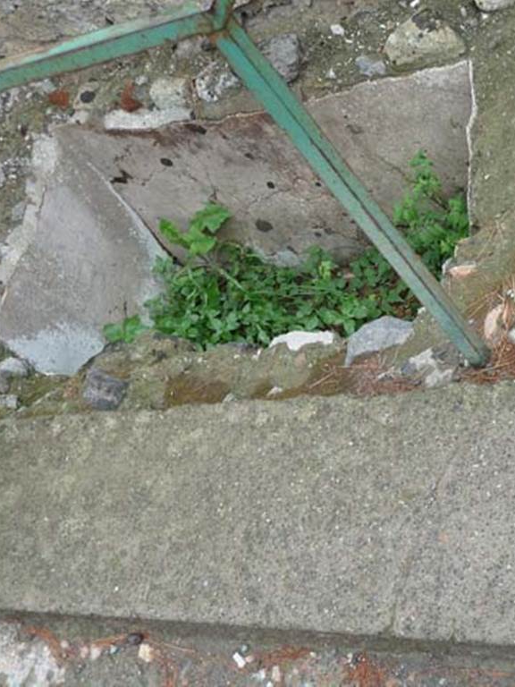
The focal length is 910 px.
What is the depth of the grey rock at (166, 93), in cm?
282.2
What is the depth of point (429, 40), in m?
2.553
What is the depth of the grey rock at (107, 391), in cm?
232.2
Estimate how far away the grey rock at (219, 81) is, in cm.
278.3
